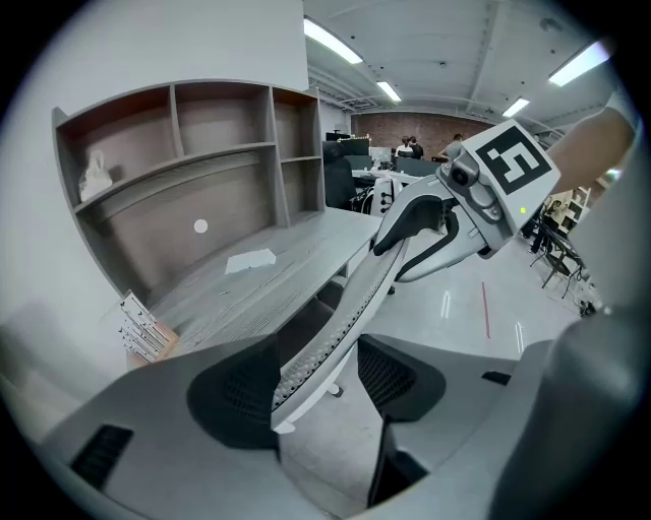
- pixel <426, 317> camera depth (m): 1.01
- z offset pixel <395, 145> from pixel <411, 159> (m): 2.38
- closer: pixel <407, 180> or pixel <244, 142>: pixel <244, 142>
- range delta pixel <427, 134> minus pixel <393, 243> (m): 3.32
